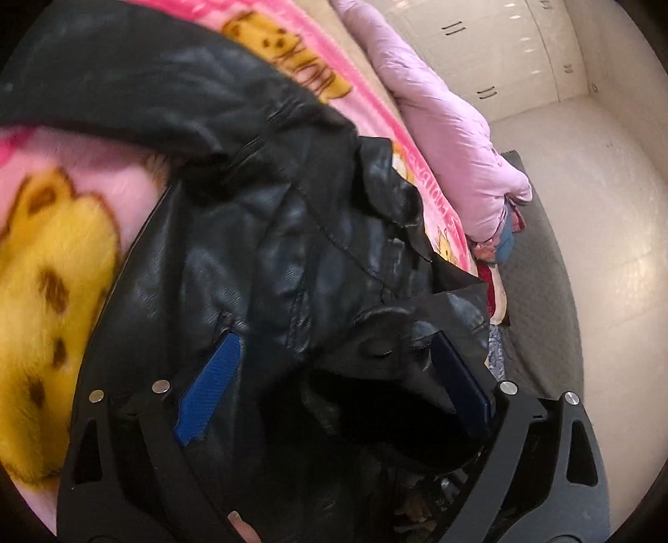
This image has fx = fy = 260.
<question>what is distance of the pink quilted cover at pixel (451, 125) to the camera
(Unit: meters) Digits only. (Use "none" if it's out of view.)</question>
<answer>0.685</answer>
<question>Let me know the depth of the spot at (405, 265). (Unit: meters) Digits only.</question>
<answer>0.359</answer>
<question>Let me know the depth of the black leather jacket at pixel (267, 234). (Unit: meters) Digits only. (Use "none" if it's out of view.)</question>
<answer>0.170</answer>
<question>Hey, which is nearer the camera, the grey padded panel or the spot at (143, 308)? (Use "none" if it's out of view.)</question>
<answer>spot at (143, 308)</answer>
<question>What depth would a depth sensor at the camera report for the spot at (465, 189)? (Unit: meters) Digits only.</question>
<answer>0.798</answer>
